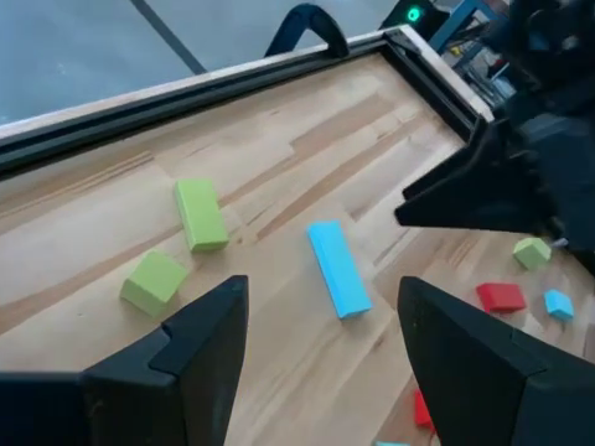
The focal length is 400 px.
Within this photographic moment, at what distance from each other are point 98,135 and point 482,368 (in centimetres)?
32.5

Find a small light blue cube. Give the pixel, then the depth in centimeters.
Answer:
(560,305), 50.6 centimeters

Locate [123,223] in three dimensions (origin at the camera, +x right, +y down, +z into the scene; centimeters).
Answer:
(-13.1, 0.1, 30.0)

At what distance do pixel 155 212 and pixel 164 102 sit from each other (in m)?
0.112

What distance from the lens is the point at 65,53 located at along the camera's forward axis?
1461mm

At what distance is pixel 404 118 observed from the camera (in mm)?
592

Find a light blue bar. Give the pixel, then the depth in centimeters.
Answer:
[340,269], 36.2 centimeters

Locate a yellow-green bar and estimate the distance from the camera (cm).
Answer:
(201, 214), 32.2 cm

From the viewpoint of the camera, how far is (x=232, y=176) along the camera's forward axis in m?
0.376

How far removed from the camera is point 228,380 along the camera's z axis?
82 millimetres

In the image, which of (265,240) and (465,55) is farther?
(465,55)

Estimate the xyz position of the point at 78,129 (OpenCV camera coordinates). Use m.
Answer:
(-0.169, -0.072, 0.307)

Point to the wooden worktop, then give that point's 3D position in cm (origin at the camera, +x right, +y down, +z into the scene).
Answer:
(70, 236), at (-15.8, 0.9, 27.6)

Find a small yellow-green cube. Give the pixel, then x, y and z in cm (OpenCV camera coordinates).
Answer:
[533,253], at (31.4, 4.0, 53.2)

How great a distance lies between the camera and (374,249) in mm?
418

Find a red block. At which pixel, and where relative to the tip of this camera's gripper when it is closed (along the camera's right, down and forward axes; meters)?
(501,295), offset (0.224, 0.063, 0.348)

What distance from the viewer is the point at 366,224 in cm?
43.1

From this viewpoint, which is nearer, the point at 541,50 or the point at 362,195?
the point at 541,50

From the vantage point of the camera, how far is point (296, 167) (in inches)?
16.73

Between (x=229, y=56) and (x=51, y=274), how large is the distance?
6.222 ft

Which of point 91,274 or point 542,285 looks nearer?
point 91,274

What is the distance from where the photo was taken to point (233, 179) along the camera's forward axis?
0.376m

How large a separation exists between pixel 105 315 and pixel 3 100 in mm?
1344
